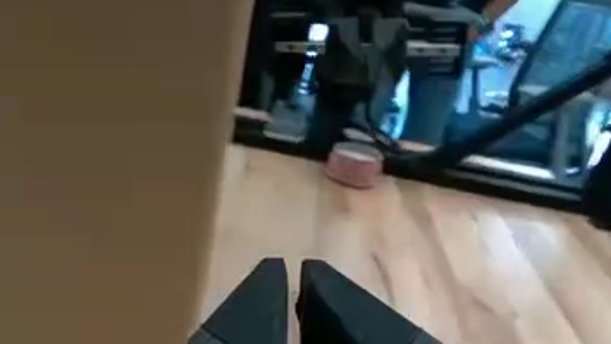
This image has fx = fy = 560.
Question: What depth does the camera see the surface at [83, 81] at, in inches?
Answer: Approximately 7.1 in.

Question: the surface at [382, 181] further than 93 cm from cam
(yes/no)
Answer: No.

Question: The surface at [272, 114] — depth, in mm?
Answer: Estimated at 728 mm.

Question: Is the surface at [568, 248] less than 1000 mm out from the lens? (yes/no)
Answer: Yes.

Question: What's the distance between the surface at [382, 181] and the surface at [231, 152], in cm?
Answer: I'd say 18.7 cm.

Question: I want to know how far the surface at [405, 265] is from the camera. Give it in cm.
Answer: It's roughly 49.3 cm from the lens.

